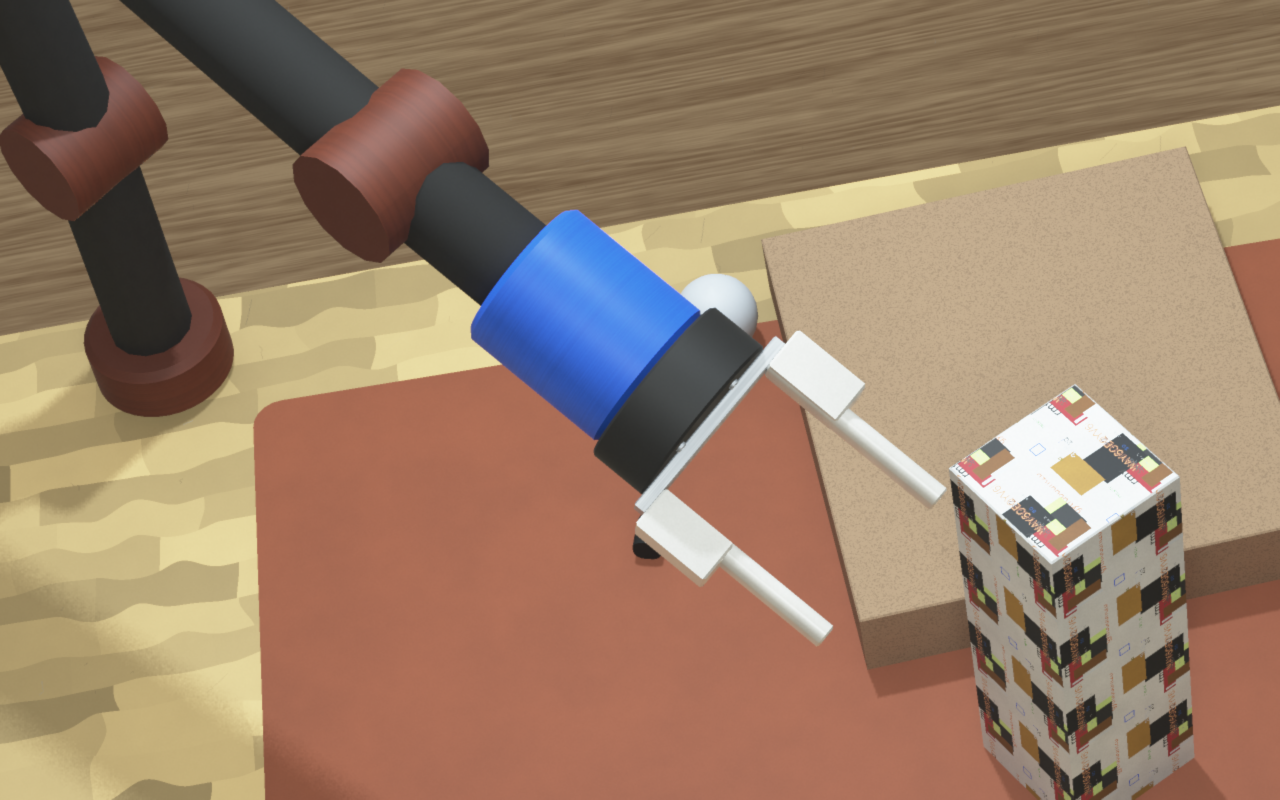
**Question:** Compute the depth of the box at pixel (x=1076, y=603) in camera coordinates. Report lengths in m. Digits only.
**Answer:** 1.62

**Question:** What's the spatial distance between point (x=1232, y=525) and the box at pixel (x=1076, y=603) (m)? Digits only.
**Answer:** 0.21

**Question:** For this image, is point (x=1232, y=525) less than 1 meter away from the camera? Yes or no?
**Answer:** No

